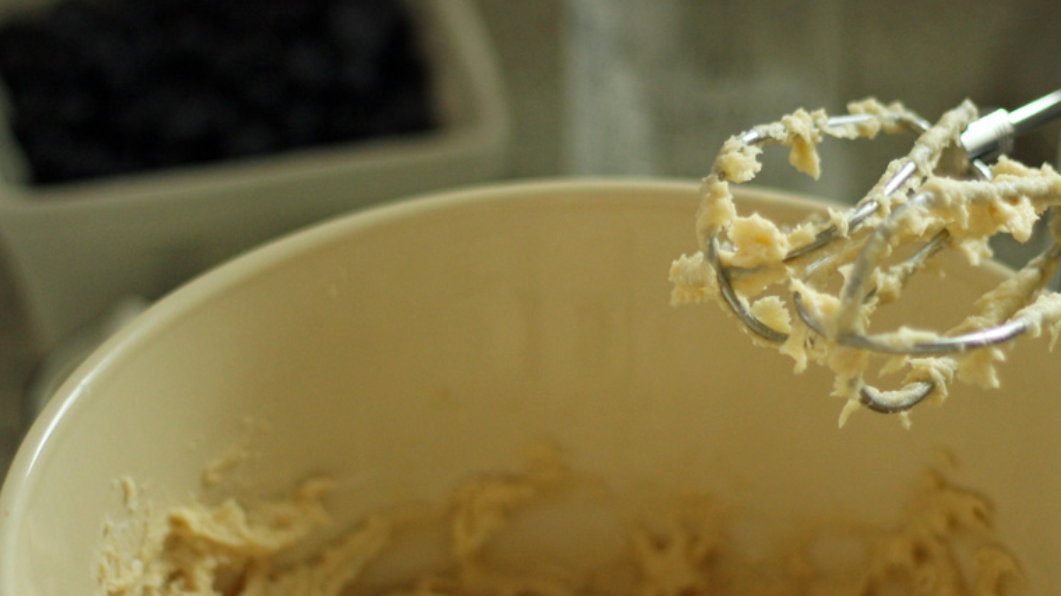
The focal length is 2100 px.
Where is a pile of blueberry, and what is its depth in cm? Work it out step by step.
Location: (212, 67)
Endpoints: (7, 88), (418, 42)
Size in pixels = sqrt((418 - 7)^2 + (88 - 42)^2) = 414 px
Real size: about 13.0 cm
Distance from the camera = focal length * real size / size in pixels = 2100 * 13.0 / 414 = 65.9 cm
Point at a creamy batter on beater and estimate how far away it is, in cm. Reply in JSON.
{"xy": [905, 225], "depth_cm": 36.9}
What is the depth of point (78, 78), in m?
0.65
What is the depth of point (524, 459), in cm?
48.5
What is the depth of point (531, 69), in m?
0.77
